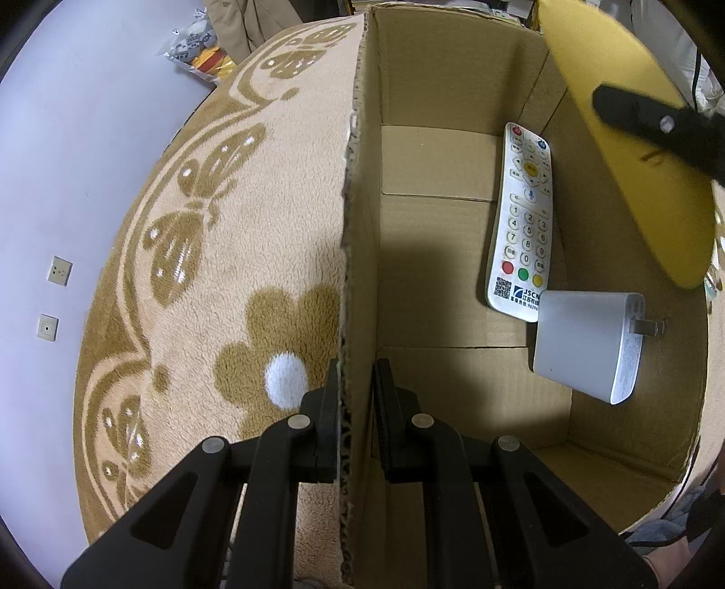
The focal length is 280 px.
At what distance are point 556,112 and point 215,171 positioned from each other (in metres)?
0.308

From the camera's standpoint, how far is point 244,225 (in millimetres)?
201

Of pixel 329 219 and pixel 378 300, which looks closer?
pixel 378 300

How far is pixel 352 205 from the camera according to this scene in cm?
6.0

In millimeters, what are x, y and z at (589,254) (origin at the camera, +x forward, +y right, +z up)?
(132, 146, 26)

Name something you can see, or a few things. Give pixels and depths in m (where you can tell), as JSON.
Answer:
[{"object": "white charger plug", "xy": [589, 345], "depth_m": 0.096}, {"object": "flat yellow plate", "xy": [634, 150]}, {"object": "open cardboard box", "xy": [358, 190], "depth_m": 0.063}, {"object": "white remote control", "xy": [520, 222], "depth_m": 0.146}]

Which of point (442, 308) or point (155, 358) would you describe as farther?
point (155, 358)

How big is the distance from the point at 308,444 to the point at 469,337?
0.379ft

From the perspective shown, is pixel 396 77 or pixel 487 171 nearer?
pixel 396 77

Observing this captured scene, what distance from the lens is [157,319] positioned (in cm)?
20.3

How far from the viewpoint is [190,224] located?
0.220m

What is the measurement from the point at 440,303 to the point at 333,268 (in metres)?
0.071

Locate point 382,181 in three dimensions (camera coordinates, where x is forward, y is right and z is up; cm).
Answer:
(18.0, 1.6, 7.8)

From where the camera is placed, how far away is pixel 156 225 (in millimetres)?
233

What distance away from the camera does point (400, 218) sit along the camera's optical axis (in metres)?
0.174

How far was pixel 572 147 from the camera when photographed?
0.432 ft

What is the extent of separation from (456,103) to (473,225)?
94 millimetres

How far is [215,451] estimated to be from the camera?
61 mm
